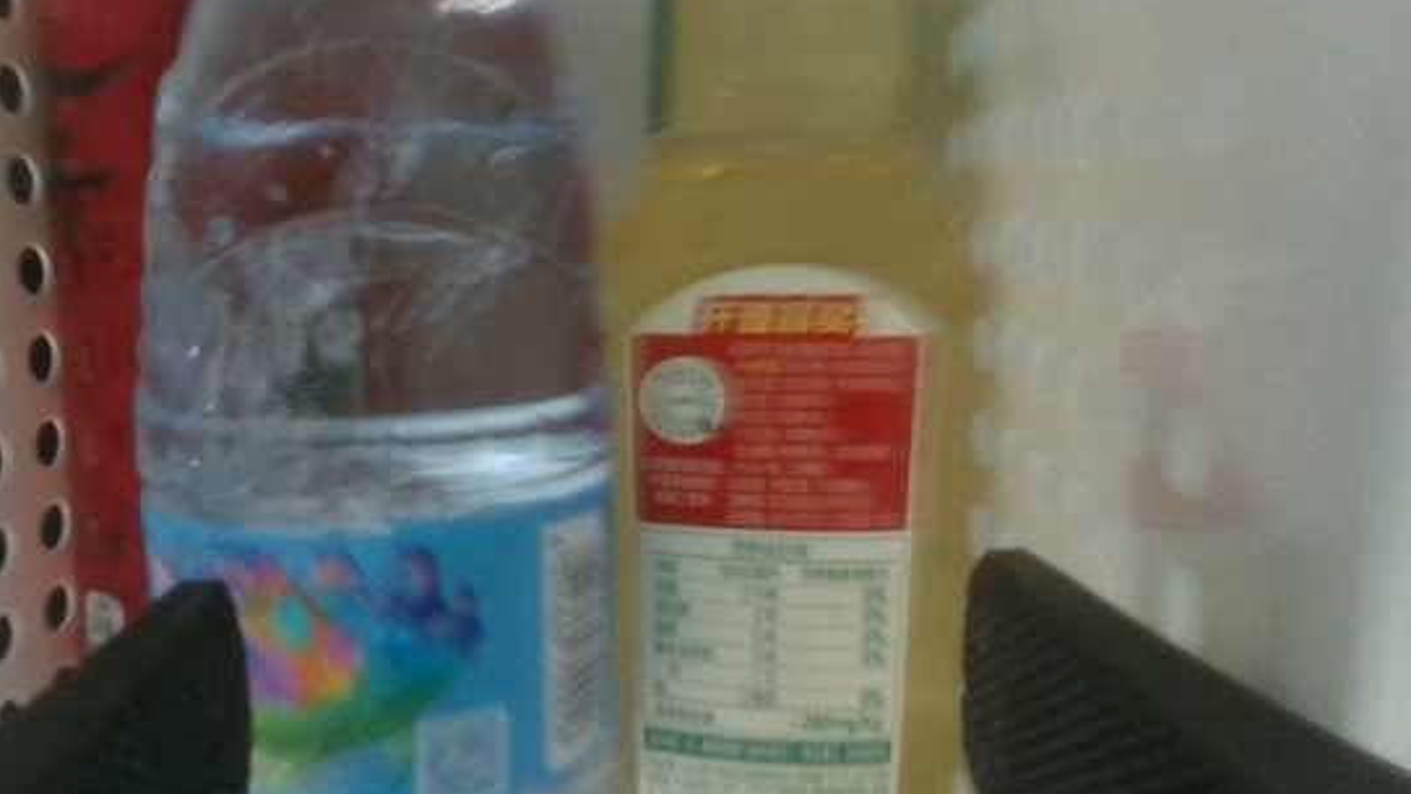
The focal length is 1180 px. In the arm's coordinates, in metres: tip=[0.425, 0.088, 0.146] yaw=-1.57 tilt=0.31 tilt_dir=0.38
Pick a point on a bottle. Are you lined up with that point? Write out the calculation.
Bottle: at (378, 397)
Going straight down, the gripper lands at: (665, 489)
Error right in the image ≈ -0.039 m
Error up in the image ≈ 0.023 m
Image right, in the arm's axes = (cos(yaw), sin(yaw)) = (cos(-1.57), sin(-1.57)) = (0.001, -1.000)
Image up, in the arm's axes = (-sin(yaw), cos(yaw)) = (1.000, 0.001)
Move = error right · image right + error up · image up = -0.039 · (0.001, -1.000) + 0.023 · (1.000, 0.001) = (0.023, 0.039) m
Target = tip + move = (0.425, 0.088) + (0.023, 0.039) = (0.448, 0.127) m
Distance to move = √(0.023² + 0.039²) = 0.045 m
Lined up (within 0.02 m)? 0.045 ≥ 0.02, so no
